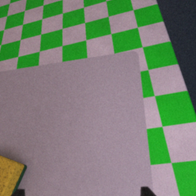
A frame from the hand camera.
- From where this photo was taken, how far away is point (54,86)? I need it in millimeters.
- 288 millimeters.
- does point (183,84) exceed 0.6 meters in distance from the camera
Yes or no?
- No.
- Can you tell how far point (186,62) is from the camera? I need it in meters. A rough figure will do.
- 0.72 meters.
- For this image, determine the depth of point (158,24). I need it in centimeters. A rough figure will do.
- 30 centimeters.
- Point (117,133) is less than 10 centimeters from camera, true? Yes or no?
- No.
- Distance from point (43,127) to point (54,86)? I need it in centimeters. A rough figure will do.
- 7 centimeters.
